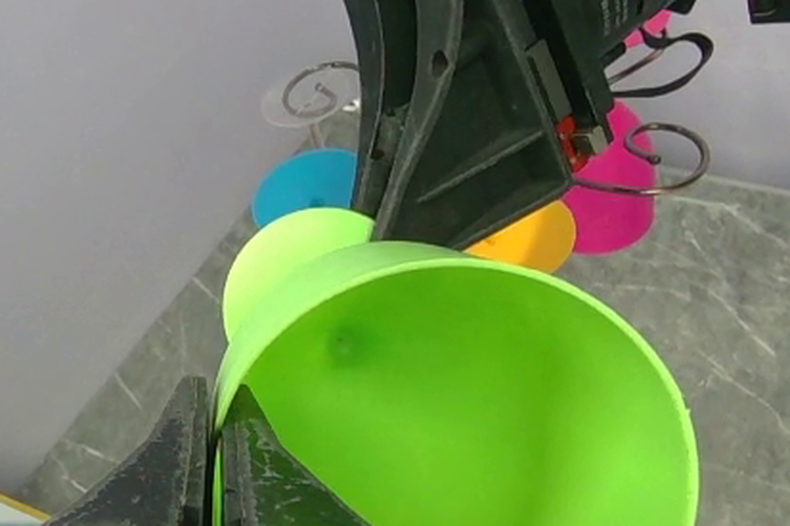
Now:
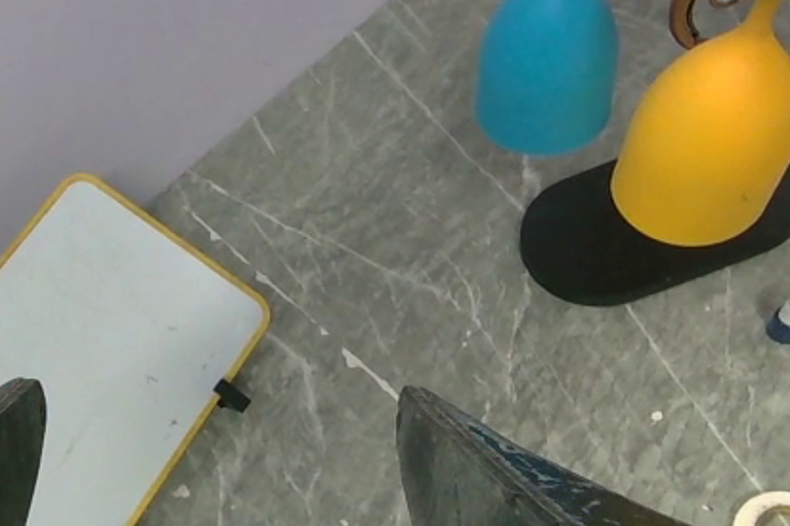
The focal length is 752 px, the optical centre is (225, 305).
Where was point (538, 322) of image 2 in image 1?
out of view
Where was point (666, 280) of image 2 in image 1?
hidden
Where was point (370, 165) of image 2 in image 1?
hidden
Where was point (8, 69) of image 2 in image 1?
out of view
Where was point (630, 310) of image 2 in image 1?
hidden
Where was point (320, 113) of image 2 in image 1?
[176, 360]
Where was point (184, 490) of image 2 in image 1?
out of view
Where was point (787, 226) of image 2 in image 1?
hidden
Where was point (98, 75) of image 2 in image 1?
out of view
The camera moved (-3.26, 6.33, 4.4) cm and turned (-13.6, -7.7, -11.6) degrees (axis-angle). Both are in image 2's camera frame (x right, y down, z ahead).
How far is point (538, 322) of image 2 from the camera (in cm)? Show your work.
Match in image 1: out of view, so can't triangulate
Estimated depth ≈ 59.7 cm
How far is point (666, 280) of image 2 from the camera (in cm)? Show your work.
Match in image 1: hidden, so can't triangulate
Estimated depth ≈ 57.0 cm
